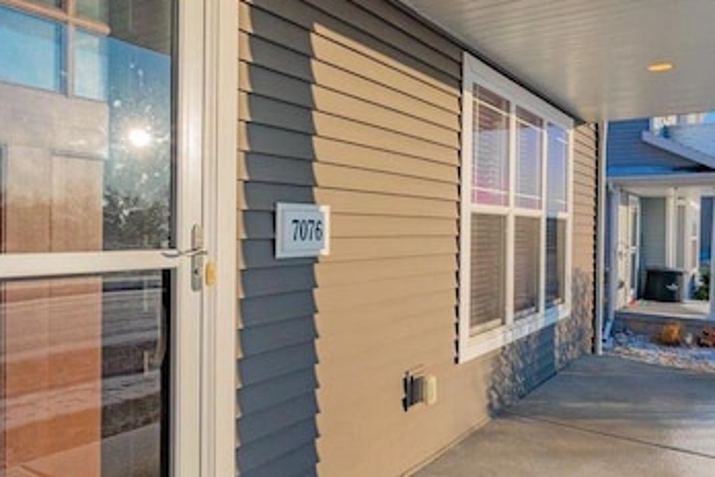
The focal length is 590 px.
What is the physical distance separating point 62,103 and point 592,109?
5.22m

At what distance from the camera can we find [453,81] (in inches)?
147

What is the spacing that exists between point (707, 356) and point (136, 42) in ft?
24.1

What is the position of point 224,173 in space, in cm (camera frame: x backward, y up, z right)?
(-208, 23, -46)

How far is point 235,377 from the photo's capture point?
2158mm

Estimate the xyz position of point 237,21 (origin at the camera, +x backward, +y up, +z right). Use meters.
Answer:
(-2.12, 0.78, -0.43)

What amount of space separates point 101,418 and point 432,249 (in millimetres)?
2141

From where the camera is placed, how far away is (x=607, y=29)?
344cm

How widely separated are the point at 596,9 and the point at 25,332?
3.04 meters

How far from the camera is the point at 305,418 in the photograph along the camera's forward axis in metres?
2.52

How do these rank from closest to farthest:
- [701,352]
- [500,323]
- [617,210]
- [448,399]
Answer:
1. [448,399]
2. [500,323]
3. [701,352]
4. [617,210]

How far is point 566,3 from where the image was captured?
305 centimetres

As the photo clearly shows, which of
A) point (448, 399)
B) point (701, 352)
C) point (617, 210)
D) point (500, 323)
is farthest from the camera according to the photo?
point (617, 210)

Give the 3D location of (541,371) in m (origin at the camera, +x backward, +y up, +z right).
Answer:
(-5.27, -1.18, 1.65)

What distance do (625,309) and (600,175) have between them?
11.4 feet

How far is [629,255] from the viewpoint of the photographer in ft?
33.9

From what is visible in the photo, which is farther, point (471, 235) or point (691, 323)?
point (691, 323)

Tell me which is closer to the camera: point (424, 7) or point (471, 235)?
point (424, 7)

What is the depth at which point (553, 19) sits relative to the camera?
3299 millimetres

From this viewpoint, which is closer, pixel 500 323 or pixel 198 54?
pixel 198 54

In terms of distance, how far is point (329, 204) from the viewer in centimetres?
263

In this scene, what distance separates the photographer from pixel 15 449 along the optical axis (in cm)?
164

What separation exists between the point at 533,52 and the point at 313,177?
7.29 ft
